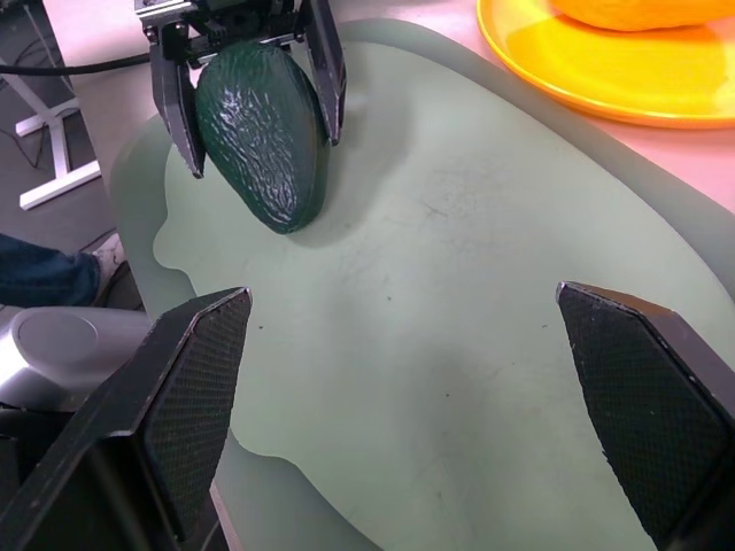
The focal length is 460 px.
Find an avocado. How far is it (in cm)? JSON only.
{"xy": [258, 115], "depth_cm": 18.6}
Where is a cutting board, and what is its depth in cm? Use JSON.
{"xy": [407, 372], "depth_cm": 16.5}
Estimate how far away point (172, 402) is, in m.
0.063
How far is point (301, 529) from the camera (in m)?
0.144
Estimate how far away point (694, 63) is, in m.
0.219
